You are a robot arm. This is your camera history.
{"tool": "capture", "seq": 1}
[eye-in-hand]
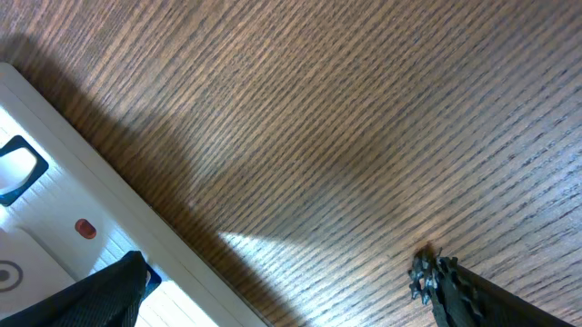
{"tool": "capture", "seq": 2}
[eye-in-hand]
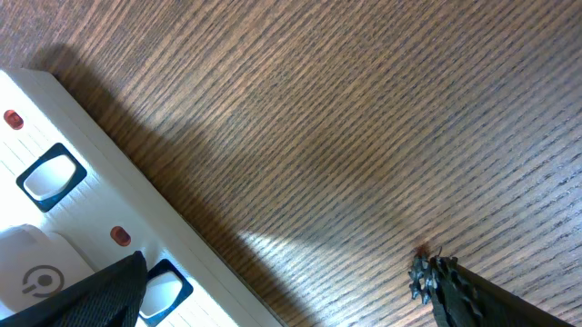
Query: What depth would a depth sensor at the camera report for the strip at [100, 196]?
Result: 10.0 centimetres.
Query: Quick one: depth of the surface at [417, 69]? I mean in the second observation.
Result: 8.8 centimetres.
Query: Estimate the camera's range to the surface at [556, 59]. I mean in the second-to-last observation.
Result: 7.8 centimetres.
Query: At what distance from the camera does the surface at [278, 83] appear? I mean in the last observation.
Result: 9.8 centimetres.
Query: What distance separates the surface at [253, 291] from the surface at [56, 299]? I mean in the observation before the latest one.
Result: 6.7 centimetres.
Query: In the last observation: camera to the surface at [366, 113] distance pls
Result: 9.4 centimetres.
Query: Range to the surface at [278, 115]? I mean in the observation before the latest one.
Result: 9.7 centimetres.
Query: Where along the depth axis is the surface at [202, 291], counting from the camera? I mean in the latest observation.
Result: 10.1 centimetres.
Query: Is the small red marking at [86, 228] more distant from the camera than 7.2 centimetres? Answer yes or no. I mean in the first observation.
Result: Yes.
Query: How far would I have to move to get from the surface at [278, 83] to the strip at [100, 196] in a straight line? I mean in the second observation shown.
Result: 7.2 centimetres.
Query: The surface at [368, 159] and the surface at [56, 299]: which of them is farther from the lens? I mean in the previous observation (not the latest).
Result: The surface at [368, 159].
